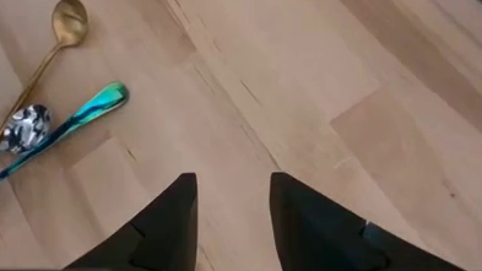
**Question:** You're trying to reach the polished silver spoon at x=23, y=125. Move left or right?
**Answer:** left

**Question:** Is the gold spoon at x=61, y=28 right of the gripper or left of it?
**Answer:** left

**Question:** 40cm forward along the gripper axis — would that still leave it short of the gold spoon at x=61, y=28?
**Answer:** no

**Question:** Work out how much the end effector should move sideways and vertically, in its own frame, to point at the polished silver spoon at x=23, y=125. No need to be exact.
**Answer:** 15cm to the left / 6cm down

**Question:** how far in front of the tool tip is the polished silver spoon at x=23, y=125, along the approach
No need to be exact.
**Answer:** 19cm

